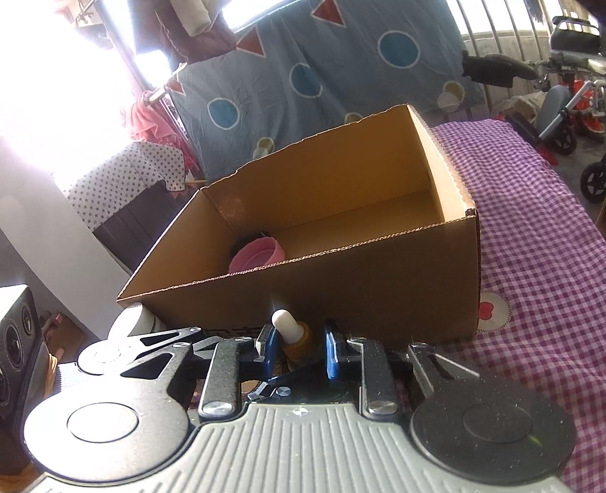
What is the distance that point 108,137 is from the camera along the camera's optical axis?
1.456 metres

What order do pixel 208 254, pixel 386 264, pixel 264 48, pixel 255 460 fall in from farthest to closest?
pixel 264 48
pixel 208 254
pixel 386 264
pixel 255 460

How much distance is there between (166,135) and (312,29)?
111.6 centimetres

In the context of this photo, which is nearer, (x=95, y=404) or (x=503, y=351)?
(x=95, y=404)

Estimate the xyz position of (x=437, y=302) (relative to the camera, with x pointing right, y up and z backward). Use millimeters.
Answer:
(77, -25, -146)

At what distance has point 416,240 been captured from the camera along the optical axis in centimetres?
11.9

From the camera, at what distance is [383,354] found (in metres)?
0.085

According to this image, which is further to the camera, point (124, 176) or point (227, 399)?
point (124, 176)

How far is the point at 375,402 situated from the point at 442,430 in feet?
0.060

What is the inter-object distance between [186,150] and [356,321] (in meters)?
1.855

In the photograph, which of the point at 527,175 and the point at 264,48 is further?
the point at 264,48

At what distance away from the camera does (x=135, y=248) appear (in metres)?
1.053

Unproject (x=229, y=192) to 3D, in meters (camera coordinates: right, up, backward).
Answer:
(-0.096, 0.090, -0.370)

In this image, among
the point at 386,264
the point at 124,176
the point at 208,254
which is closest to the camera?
the point at 386,264

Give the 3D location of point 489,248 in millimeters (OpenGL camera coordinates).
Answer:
(166, 9, -210)

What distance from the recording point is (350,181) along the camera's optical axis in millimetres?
321

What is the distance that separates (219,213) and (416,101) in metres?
1.274

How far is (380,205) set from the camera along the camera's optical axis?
32.7 centimetres

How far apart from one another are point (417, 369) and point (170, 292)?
17.3cm

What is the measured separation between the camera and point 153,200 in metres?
1.130

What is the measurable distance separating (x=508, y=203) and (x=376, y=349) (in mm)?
251

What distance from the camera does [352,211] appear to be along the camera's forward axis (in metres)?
0.346

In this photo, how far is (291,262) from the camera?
0.143 m
